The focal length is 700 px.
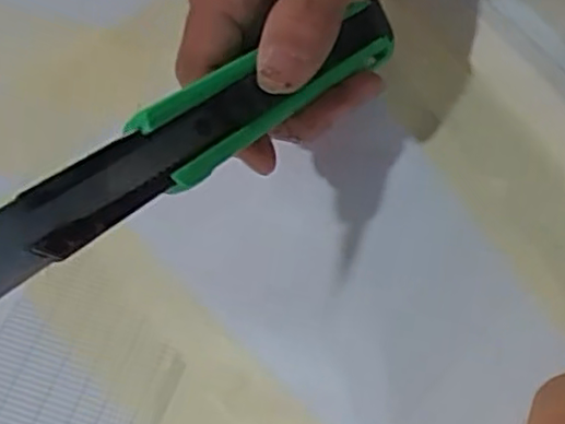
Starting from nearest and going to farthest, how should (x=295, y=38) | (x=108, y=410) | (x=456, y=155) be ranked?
1. (x=295, y=38)
2. (x=108, y=410)
3. (x=456, y=155)

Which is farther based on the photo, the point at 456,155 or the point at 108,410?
the point at 456,155

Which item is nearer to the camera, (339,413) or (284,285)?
(339,413)

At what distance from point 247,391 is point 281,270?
0.049m

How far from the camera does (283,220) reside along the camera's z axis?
0.963 feet

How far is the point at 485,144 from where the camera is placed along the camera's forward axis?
295 millimetres

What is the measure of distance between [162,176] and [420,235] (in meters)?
0.113

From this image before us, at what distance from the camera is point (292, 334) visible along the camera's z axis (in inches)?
10.54

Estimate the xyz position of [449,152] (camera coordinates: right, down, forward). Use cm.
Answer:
(7.2, -2.6, 29.8)

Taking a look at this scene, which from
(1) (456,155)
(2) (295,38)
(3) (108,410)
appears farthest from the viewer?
(1) (456,155)

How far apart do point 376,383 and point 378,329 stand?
21 millimetres

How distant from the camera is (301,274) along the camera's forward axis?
28.0cm

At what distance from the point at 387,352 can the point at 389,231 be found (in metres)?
0.053

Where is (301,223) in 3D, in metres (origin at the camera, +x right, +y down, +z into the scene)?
(0.009, 0.005, 0.293)

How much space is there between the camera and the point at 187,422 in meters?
0.261

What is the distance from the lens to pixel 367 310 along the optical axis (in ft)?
0.877

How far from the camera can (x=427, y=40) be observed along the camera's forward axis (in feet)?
1.089

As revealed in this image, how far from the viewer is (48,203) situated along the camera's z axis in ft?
0.629

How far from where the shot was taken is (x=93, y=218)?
0.653 ft

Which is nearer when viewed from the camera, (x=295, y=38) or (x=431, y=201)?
(x=295, y=38)

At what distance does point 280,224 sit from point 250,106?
0.065 m

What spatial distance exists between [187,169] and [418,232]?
0.106 metres

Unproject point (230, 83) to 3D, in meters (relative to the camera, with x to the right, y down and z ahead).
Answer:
(-0.016, -0.041, 0.238)
